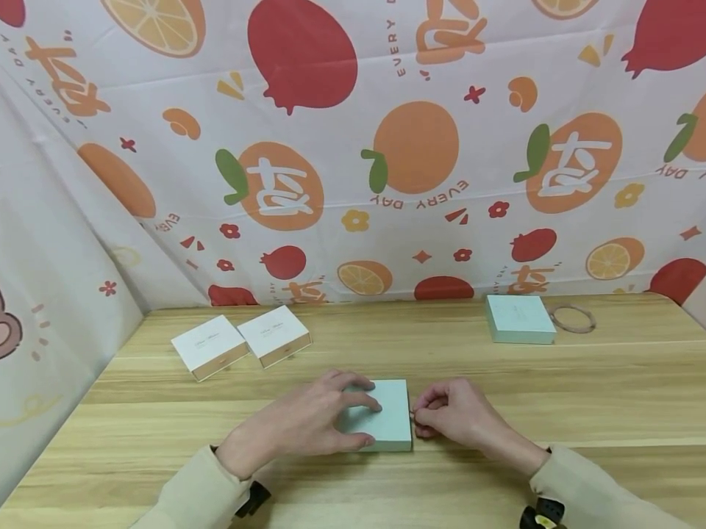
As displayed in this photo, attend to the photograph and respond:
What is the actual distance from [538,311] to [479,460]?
29.5 centimetres

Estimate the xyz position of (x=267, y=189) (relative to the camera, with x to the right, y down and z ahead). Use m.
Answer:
(-0.123, -0.120, 0.504)

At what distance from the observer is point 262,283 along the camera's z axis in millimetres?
630

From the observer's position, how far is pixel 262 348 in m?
0.546

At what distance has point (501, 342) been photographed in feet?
1.890

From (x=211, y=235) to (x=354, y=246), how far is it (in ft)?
0.746

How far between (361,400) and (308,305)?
0.298 meters

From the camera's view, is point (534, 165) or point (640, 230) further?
point (640, 230)

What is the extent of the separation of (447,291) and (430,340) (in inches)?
4.64

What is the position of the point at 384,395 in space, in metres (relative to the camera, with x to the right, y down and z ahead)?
(0.043, 0.197, 0.469)

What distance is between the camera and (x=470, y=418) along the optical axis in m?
0.381

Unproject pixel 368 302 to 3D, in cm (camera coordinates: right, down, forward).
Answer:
(3.0, 8.3, 67.8)

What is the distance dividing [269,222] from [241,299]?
22.3 centimetres

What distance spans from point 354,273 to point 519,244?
28.3cm

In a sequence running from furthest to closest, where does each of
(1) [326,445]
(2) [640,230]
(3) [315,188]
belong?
(2) [640,230], (3) [315,188], (1) [326,445]

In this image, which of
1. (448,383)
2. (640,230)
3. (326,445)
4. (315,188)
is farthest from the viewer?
(640,230)

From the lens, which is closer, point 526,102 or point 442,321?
point 526,102

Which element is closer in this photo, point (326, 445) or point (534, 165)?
point (326, 445)

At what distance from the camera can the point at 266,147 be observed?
0.459 metres

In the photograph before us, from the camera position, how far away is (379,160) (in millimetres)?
455

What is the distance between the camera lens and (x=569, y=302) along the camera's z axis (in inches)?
24.66

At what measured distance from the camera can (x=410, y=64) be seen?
1.225ft

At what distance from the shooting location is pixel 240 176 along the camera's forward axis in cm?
48.4
